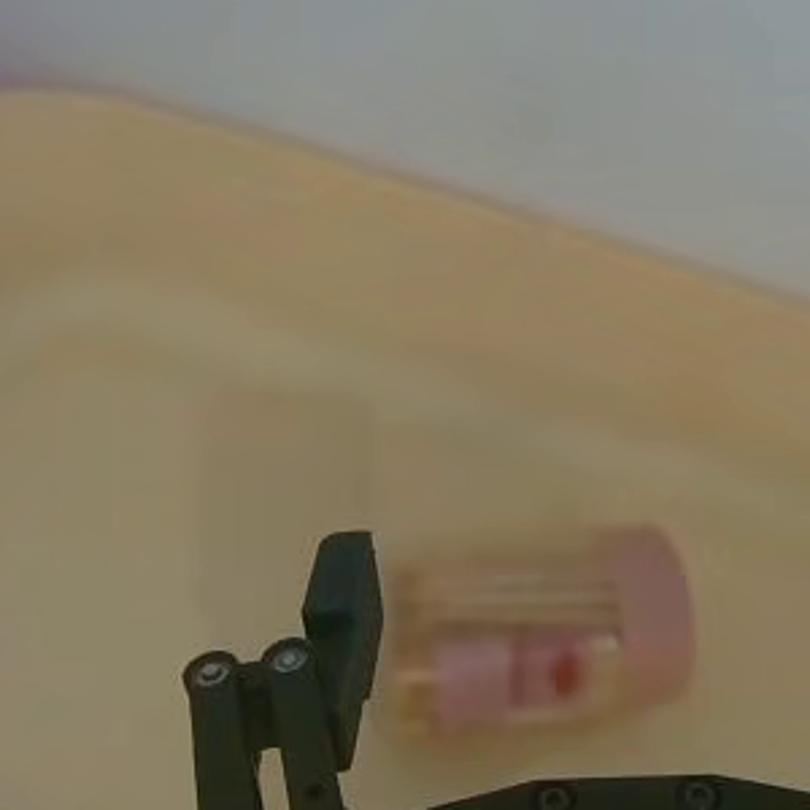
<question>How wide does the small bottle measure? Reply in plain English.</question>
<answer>Around 1.9 inches, I'd say.</answer>
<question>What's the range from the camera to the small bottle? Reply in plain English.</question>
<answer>Somewhere near 11.0 inches.</answer>
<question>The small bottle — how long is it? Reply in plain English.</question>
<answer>Roughly 3.3 inches.</answer>
